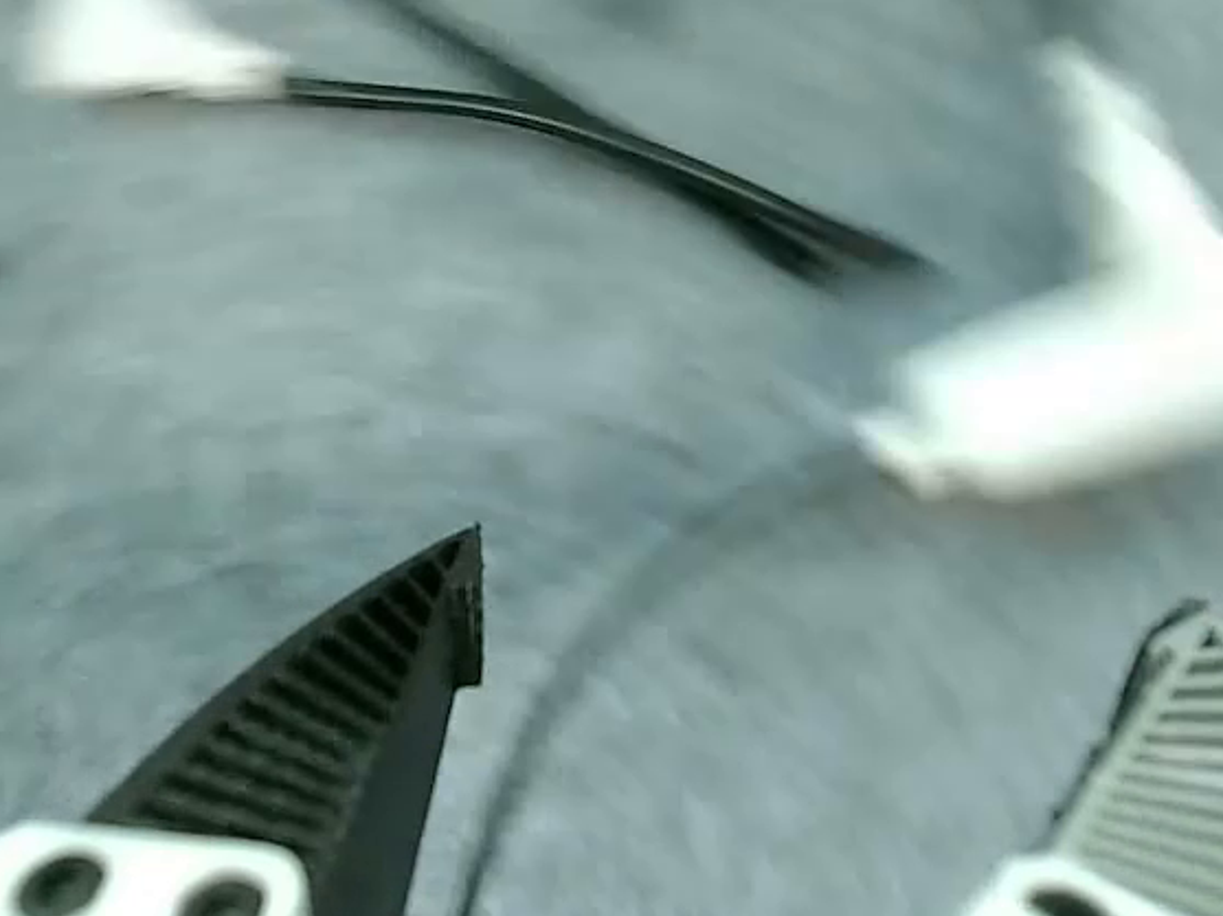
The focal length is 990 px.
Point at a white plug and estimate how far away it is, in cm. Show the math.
Pixel: (1090, 383)
Endpoints: (1008, 498), (1179, 163)
Size in pixels = √((1179 − 1008)² + (498 − 163)²) = 376 px
Actual size ≈ 6.2 cm
Depth = focal length × actual size / size in pixels = 990 × 6.2 / 376 = 16.3 cm
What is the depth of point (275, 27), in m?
0.194
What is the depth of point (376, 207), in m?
0.191
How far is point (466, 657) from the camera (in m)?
0.122
